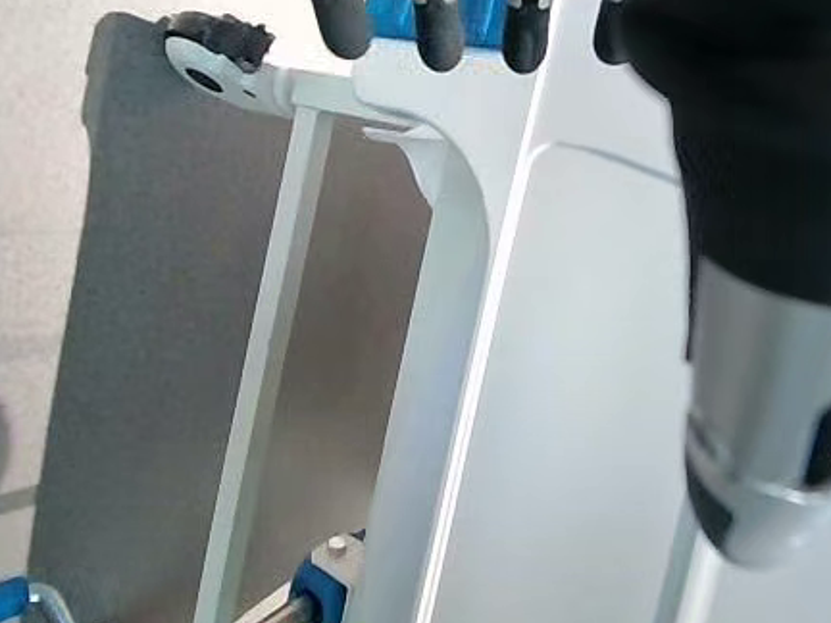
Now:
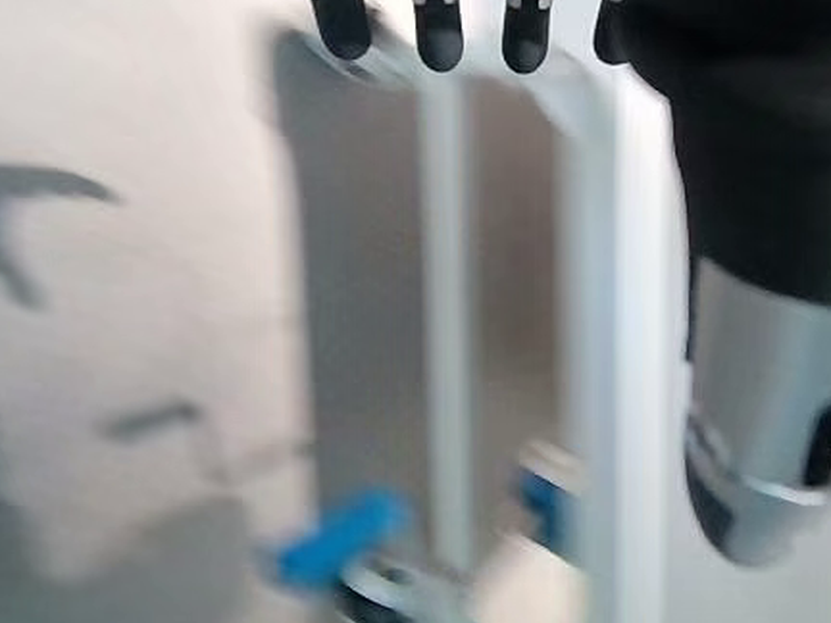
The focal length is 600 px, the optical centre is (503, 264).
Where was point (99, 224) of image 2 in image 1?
out of view
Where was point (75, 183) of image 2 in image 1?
out of view
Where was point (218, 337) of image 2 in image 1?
out of view
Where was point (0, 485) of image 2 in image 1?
out of view
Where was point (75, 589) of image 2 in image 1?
out of view
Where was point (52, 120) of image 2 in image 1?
out of view
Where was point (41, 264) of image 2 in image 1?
out of view
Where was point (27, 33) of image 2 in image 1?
out of view
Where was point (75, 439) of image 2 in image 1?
out of view
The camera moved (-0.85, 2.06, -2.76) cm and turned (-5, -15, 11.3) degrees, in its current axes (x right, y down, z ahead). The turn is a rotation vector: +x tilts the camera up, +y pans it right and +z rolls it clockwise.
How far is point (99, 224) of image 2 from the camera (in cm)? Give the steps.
In image 1: out of view, so can't triangulate
Depth by eye ≈ 55.3 cm
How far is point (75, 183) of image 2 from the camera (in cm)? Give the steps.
In image 1: out of view, so can't triangulate
Depth by eye ≈ 53.8 cm
